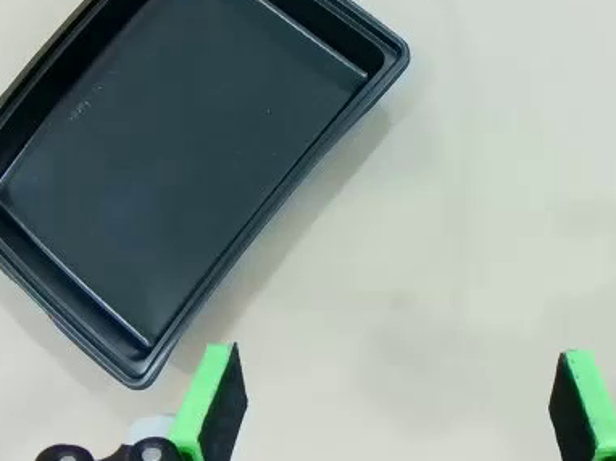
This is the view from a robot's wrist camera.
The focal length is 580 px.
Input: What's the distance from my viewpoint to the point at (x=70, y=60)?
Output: 25.5 centimetres
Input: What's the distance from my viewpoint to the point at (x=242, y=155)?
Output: 26.7 centimetres
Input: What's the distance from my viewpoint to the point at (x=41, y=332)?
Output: 25.9 centimetres
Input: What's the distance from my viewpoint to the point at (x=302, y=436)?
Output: 25.7 centimetres
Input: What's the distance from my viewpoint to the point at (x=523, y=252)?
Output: 26.8 centimetres
